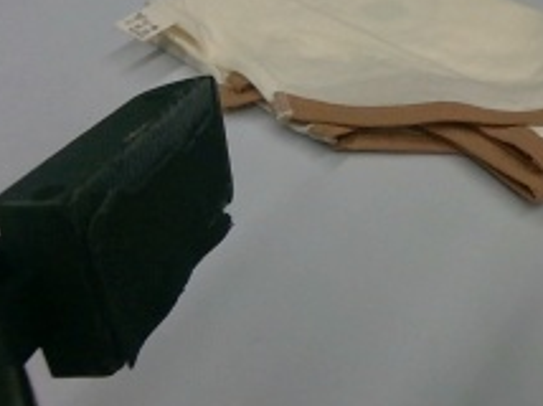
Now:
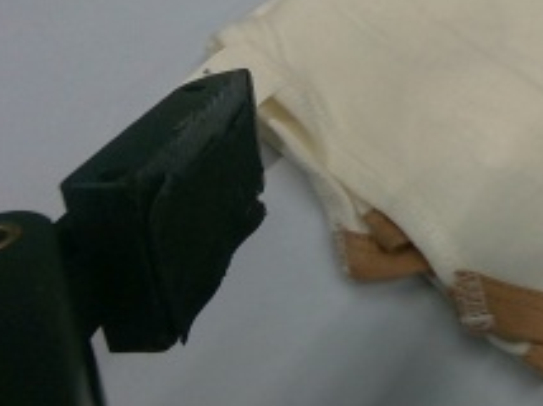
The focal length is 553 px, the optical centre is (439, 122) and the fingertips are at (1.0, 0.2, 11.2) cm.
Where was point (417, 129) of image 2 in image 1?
[267, 44]
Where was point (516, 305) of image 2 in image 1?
[307, 107]
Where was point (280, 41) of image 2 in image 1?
[185, 4]
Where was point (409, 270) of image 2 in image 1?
[250, 99]
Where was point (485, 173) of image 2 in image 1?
[303, 58]
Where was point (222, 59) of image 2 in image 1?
[149, 10]
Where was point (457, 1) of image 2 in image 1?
out of view
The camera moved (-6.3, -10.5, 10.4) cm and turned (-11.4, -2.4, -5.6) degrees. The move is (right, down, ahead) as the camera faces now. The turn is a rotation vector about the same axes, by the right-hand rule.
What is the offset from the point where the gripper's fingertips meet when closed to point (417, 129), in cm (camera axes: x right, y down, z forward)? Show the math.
Same point in image 1: (267, 44)
Lens distortion: small
Without the rotation = (267, 44) rotated by (11.4, 2.4, 5.6) degrees = (298, -88)
Shift in y = -88 − 129 = -217 px
Pixels from centre = -88 − 122 = -210 px
Depth = (focal length × move down − pixels from centre × move ahead) ÷ shift = (553 × (-10.5) − (-210) × 10.4) ÷ (-217) = (-5806.5 − (-2184)) ÷ (-217) = -3622.5 ÷ (-217) = 16.7 cm
Right of the camera = (x − centre x) × depth ÷ focal length = (417 − 439) × 16.7 ÷ 553 = -0.7 cm
Down from the camera = (y − centre y) × depth ÷ focal length = (129 − 122) × 16.7 ÷ 553 = 0.2 cm
Offset = (right, down, depth) − fingertips = (-0.7, 0.2, 16.7) − (1.0, 0.2, 11.2) = (-1.7, 0.0, 5.5) cm
Would the fingertips close on that exact spot? no
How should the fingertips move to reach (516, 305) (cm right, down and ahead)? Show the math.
Same point in image 1: (307, 107)
Lens distortion: small
Without the rotation = (307, 107) rotated by (11.4, 2.4, 5.6) degrees = (336, -16)
Shift in y = -16 − 305 = -321 px
Pixels from centre = -16 − 122 = -138 px
Depth = (focal length × move down − pixels from centre × move ahead) ÷ shift = (553 × (-10.5) − (-138) × 10.4) ÷ (-321) = (-5806.5 − (-1435.2)) ÷ (-321) = -4371.3 ÷ (-321) = 13.6 cm
Right of the camera = (x − centre x) × depth ÷ focal length = (516 − 439) × 13.6 ÷ 553 = 1.9 cm
Down from the camera = (y − centre y) × depth ÷ focal length = (305 − 122) × 13.6 ÷ 553 = 4.5 cm
Offset = (right, down, depth) − fingertips = (1.9, 4.5, 13.6) − (1.0, 0.2, 11.2) = (0.9, 4.3, 2.4) cm
Would the fingertips close on that exact spot? no
